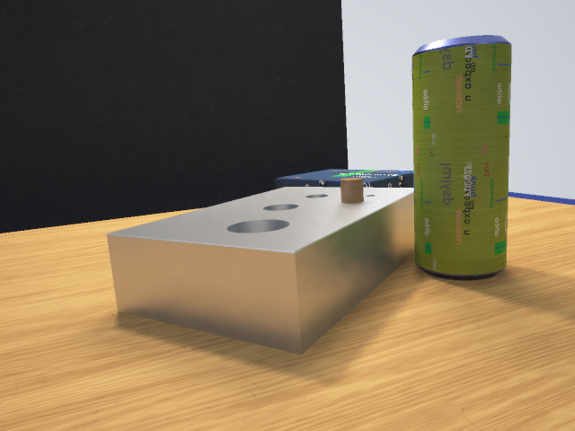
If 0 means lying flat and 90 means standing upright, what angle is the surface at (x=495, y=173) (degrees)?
90 degrees
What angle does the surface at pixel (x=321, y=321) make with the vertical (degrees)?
0 degrees
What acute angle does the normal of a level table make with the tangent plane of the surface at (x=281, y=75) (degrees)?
0 degrees
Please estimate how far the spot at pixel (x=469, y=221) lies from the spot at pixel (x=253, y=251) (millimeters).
130 millimeters
